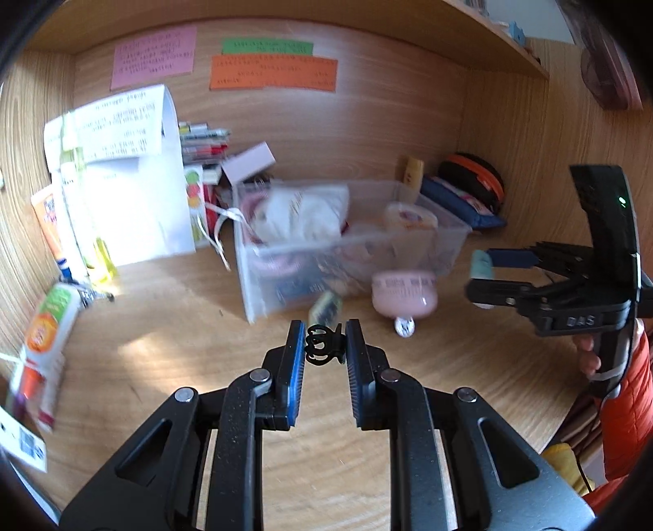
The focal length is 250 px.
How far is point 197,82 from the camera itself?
27.6 centimetres

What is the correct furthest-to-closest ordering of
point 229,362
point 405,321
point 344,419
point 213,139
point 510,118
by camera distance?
point 510,118 → point 213,139 → point 405,321 → point 229,362 → point 344,419

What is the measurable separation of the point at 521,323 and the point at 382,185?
11.18 inches

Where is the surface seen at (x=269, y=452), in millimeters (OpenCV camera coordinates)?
(-37, 123, 127)

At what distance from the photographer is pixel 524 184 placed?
1.165 feet

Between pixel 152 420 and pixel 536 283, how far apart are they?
0.473 metres

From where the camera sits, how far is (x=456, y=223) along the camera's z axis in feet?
0.926

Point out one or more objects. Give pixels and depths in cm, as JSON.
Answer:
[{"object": "wooden desk", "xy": [170, 326], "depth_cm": 20.2}, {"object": "white bag", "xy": [122, 179], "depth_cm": 21.5}]

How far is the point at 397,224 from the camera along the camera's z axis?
269 millimetres

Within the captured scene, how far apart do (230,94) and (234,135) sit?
0.071m

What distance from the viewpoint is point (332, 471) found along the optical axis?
0.120 meters

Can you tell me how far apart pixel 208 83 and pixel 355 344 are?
41.5 cm

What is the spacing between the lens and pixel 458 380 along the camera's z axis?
0.590ft

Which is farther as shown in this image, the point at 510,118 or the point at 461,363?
the point at 510,118

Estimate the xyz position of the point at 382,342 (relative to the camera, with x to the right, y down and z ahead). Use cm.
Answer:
(5.0, 7.0, 21.4)

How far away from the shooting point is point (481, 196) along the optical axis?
0.402 m

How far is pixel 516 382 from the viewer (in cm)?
17.0
